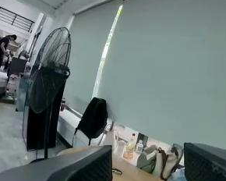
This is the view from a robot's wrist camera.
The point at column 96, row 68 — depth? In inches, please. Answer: 70.3 in.
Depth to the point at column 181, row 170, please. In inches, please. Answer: 28.6 in.
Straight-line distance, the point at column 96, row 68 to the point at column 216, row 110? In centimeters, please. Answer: 160.7 cm.
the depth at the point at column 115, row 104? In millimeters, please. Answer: 1438 mm.
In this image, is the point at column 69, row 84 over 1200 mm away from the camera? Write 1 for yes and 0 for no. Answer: 1
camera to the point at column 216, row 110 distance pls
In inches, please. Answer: 27.4 in.
